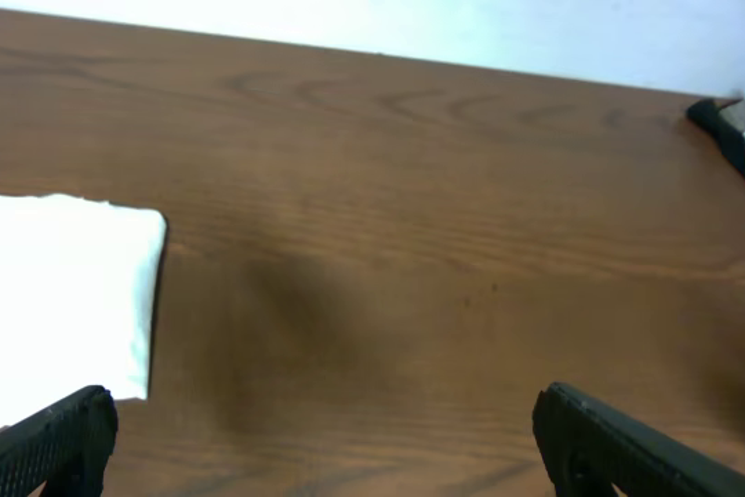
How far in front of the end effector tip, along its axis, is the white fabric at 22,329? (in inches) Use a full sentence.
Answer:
The along-axis distance from the fingertips to the white fabric at 22,329 works out to 7.7 in.
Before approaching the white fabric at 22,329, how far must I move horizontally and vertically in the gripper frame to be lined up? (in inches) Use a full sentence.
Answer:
Move the gripper 8.8 in to the left and 4.9 in down.
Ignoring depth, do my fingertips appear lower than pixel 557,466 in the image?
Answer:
No.
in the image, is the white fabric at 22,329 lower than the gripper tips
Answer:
No.
